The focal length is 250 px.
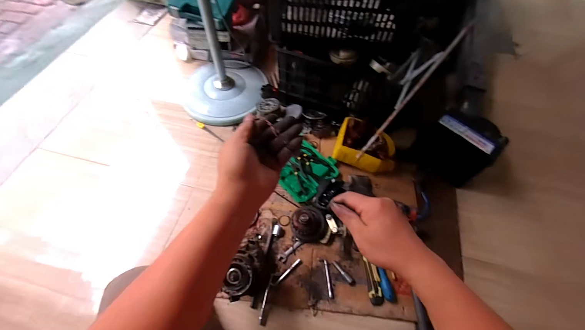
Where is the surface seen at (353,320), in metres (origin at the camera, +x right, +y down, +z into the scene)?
(0.177, 0.449, 0.724)

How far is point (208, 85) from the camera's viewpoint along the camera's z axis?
1.172 m

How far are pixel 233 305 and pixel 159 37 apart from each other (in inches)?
60.00

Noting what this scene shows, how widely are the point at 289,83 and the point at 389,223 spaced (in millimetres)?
854

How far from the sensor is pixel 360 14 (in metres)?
0.825

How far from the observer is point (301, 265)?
0.796 meters

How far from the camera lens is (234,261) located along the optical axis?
61.5 cm

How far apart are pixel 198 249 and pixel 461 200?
3.751 feet

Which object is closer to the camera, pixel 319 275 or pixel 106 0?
pixel 319 275

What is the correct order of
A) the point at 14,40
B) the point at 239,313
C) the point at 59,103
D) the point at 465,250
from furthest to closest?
the point at 14,40 > the point at 59,103 > the point at 465,250 > the point at 239,313

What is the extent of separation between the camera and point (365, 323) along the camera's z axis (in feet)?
2.369

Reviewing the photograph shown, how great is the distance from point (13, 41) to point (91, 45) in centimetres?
91.5

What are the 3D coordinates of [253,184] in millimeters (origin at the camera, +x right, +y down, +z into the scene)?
(-48, 24, 303)

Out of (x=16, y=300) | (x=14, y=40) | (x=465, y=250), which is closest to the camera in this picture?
(x=16, y=300)

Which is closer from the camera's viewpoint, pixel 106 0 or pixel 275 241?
pixel 275 241

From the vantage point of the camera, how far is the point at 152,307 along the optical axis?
0.784 feet

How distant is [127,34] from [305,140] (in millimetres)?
1309

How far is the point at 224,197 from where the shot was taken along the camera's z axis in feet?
0.934

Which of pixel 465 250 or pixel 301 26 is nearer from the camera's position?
pixel 301 26

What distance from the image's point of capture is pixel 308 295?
2.467 feet

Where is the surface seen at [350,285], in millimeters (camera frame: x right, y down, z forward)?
(179, 372, 772)

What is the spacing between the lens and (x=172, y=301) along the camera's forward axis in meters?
0.247

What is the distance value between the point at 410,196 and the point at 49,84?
1.729 meters
